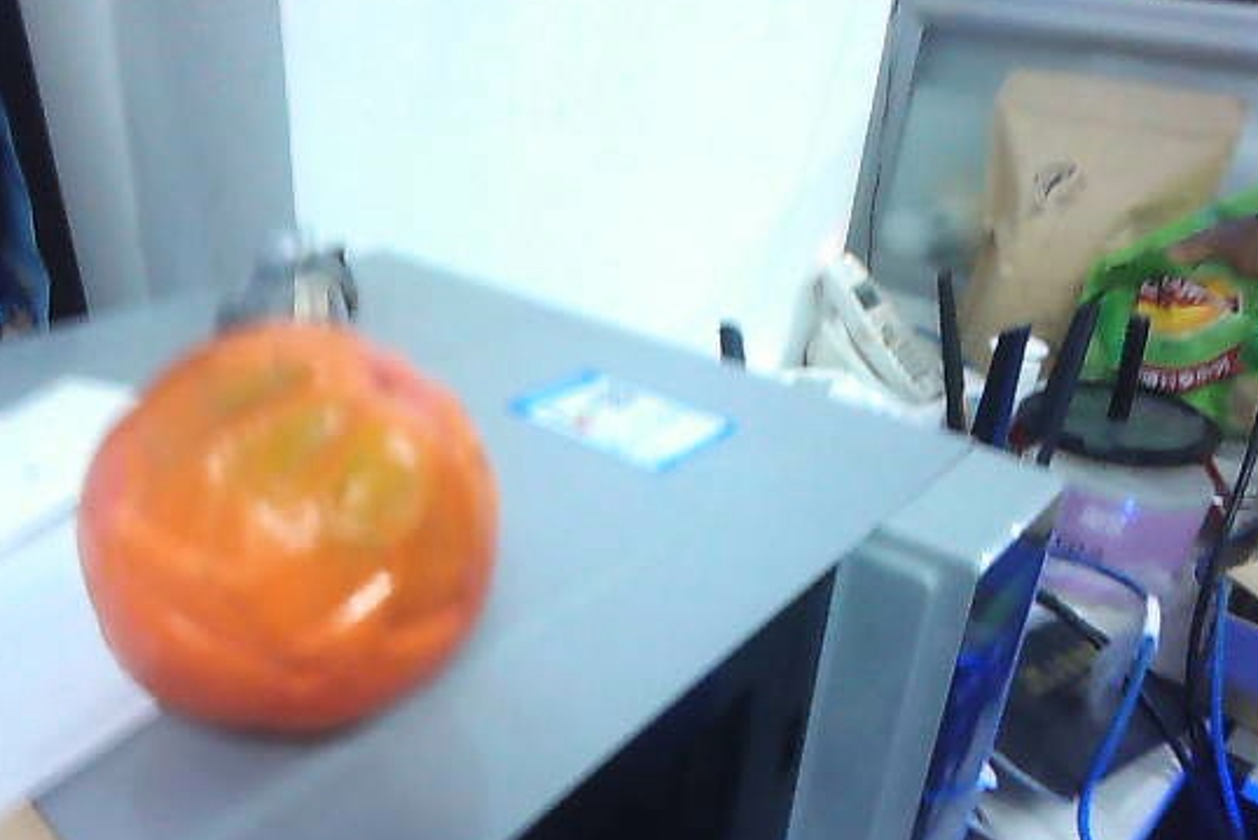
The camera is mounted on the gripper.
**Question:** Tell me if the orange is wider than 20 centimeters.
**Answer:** no

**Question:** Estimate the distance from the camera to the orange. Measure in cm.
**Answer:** ~17.4 centimeters

